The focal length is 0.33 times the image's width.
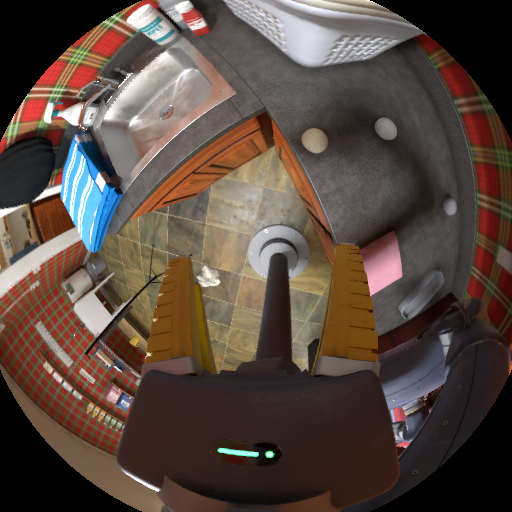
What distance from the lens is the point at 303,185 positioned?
61.7cm

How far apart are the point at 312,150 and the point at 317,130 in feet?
0.168

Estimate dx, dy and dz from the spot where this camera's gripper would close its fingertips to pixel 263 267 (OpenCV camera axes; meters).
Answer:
(0.057, 0.084, 1.265)

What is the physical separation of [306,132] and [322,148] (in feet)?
0.171

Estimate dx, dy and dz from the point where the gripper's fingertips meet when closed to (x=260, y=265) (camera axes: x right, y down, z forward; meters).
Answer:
(0.034, 0.073, 1.369)

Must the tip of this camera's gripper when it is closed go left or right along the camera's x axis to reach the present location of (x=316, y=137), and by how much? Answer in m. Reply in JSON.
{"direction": "right", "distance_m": 0.126}

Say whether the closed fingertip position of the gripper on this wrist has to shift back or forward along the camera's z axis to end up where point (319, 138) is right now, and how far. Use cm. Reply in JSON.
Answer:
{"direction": "forward", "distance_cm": 14.3}

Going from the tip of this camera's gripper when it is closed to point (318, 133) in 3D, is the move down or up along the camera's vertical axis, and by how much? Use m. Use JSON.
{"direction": "up", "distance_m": 0.282}

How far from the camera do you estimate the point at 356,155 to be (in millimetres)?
336

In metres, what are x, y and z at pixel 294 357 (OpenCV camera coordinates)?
(0.587, 1.548, 2.210)

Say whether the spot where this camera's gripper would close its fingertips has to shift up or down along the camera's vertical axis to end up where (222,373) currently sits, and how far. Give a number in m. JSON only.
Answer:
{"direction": "down", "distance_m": 0.031}

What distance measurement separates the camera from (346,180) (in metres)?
0.373

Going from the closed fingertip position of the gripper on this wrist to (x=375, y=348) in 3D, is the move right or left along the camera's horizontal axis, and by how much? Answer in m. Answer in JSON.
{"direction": "right", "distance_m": 0.040}

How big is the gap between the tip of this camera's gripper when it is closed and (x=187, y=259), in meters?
0.066

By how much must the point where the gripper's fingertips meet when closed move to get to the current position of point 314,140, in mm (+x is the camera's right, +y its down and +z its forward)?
(122, -266, 149)

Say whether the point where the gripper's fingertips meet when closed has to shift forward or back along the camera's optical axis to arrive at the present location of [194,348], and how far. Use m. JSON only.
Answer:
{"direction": "back", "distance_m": 0.082}

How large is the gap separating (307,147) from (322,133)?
51 mm

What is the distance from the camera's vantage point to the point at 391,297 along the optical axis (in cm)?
51.0

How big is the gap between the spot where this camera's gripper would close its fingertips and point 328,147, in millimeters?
393

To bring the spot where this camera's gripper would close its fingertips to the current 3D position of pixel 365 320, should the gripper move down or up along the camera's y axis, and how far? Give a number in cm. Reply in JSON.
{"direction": "down", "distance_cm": 1.6}
